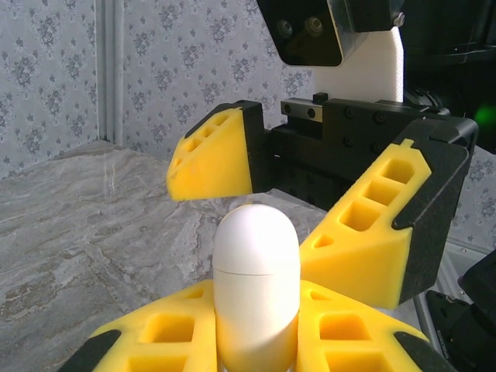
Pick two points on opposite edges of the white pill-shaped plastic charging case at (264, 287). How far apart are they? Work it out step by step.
Real size ≈ 2.0 cm
Edges: (213, 287), (299, 287)
Apparent size = 299 − 213 = 86 px
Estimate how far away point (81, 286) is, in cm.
37.0
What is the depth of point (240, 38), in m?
0.615
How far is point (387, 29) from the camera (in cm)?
13.0
